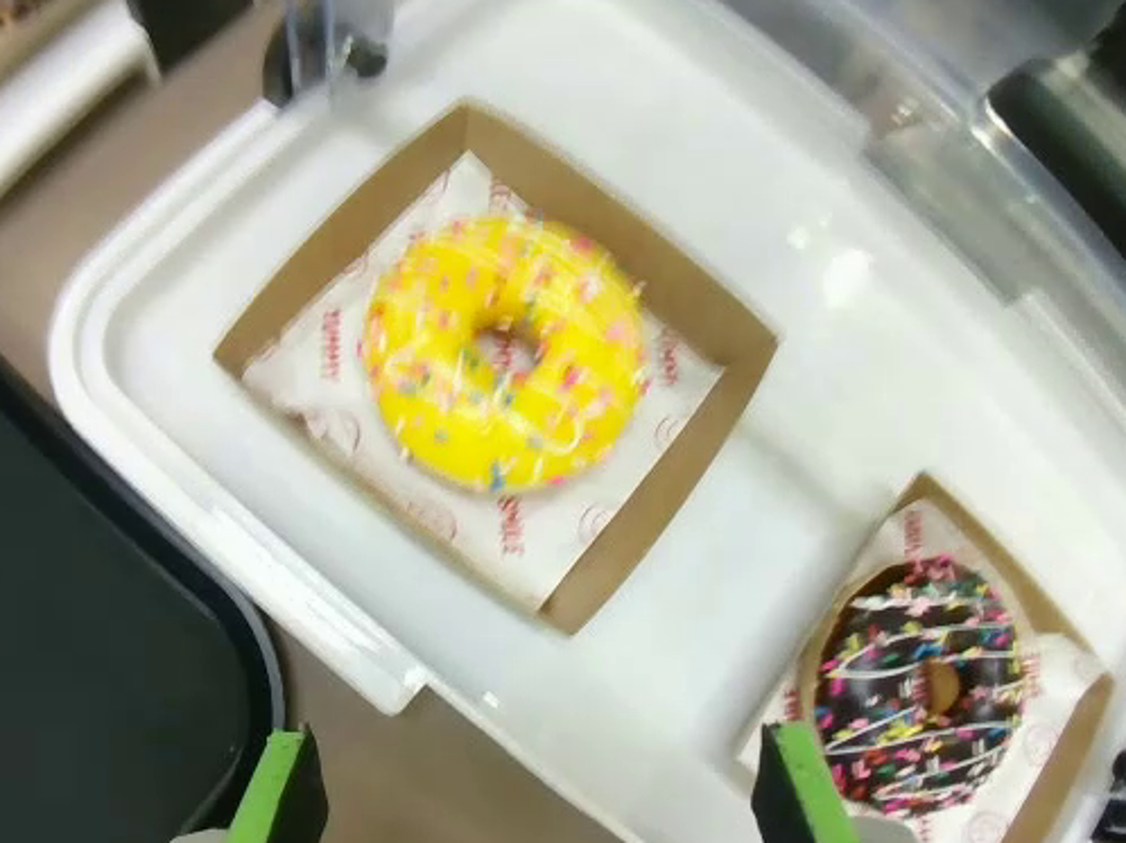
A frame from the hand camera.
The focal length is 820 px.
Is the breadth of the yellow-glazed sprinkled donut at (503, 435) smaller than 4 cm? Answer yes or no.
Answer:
no
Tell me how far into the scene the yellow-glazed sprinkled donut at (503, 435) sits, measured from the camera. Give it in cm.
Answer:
24.2 cm
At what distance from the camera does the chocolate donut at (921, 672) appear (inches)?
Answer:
9.7 in
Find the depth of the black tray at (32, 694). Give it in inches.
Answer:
9.6 in
